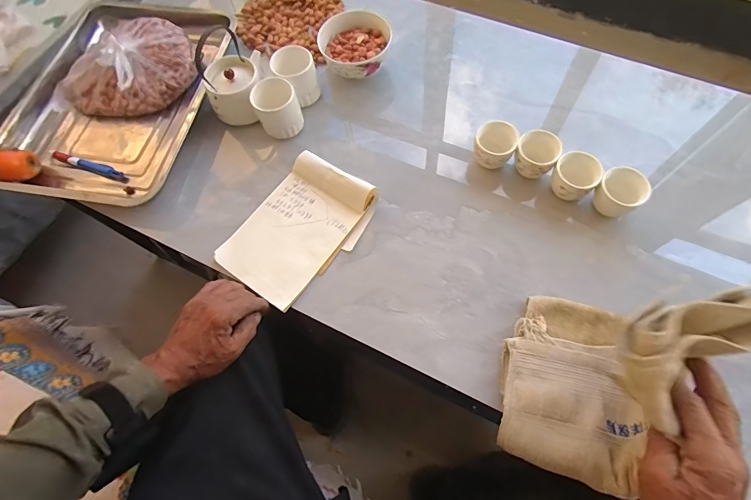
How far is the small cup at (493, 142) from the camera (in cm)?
54.5
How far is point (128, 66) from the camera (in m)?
0.573
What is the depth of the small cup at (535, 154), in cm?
54.2
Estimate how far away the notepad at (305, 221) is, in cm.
52.1
